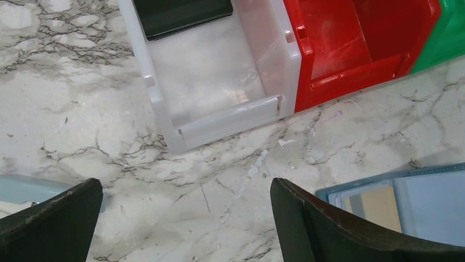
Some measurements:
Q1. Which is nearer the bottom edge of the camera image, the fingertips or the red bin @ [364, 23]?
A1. The fingertips are closer to the bottom edge than the red bin @ [364, 23].

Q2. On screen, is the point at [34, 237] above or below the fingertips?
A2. In the frame, the point at [34, 237] is below the fingertips.

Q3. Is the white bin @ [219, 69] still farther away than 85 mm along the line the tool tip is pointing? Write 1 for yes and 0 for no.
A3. 1

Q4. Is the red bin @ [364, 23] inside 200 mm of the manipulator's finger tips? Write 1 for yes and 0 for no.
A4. 0

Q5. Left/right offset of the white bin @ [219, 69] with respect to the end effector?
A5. 27 mm right, roughly.

